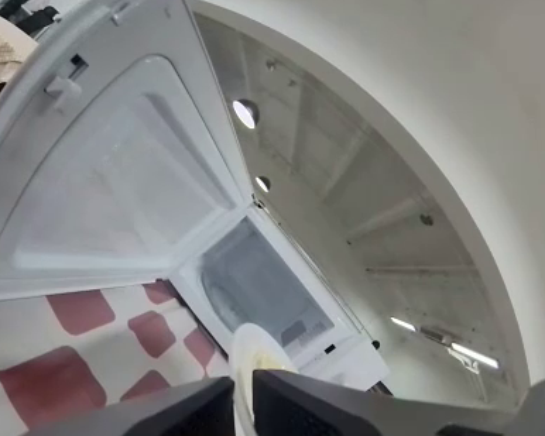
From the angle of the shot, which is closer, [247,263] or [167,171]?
[167,171]

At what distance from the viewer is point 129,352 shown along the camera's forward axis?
0.590 feet

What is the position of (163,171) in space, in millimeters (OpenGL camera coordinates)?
(-97, 46, -181)

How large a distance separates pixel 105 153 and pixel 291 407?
17.7 cm

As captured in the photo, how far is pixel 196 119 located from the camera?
0.158 m

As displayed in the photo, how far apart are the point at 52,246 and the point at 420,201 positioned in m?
3.517

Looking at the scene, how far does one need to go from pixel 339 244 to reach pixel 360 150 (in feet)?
8.102

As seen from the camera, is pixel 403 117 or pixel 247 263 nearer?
pixel 247 263

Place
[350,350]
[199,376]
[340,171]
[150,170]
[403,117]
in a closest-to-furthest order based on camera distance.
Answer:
[150,170]
[199,376]
[350,350]
[403,117]
[340,171]

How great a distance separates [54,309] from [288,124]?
4.513m

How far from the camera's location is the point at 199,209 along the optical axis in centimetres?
30.1

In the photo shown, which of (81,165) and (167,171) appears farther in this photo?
(167,171)

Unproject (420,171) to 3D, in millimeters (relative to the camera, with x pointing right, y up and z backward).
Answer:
(1001, 352, -1373)

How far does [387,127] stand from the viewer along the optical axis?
4.574 ft

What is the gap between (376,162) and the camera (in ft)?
10.299

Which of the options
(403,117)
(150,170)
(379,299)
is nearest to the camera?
(150,170)

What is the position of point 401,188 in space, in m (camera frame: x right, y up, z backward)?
(1.866, 0.487, -3.000)

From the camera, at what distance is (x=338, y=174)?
406.1cm

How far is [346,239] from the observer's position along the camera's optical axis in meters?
5.103

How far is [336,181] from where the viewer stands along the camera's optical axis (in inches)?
165.97

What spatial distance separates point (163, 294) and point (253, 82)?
176.26 inches

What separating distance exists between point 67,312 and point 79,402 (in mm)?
99

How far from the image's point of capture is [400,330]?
15.278ft
